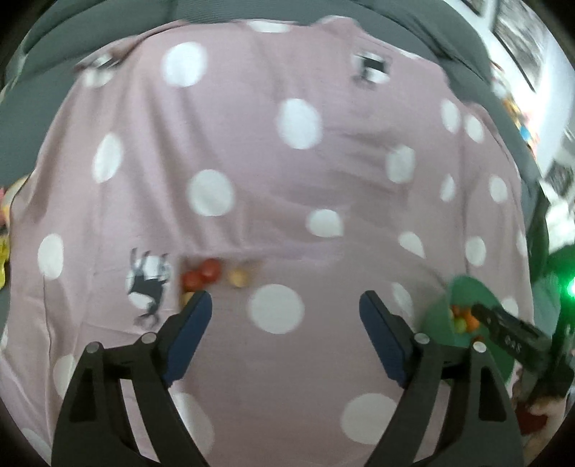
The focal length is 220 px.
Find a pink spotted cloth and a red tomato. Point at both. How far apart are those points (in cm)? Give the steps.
Pink spotted cloth: pixel (236, 141), depth ≈ 28.5 cm
Red tomato: pixel (210, 269), depth ≈ 26.5 cm
Offset in the image plane ≈ 17.7 cm
Depth offset = 28.5 - 26.5 = 2.0 cm
Distance = sqrt(offset in the image plane^2 + depth offset^2) = sqrt(17.7^2 + 2.0^2) = 17.8 cm
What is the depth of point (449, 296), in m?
0.23
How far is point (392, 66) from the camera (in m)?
0.27
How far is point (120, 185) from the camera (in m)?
0.23
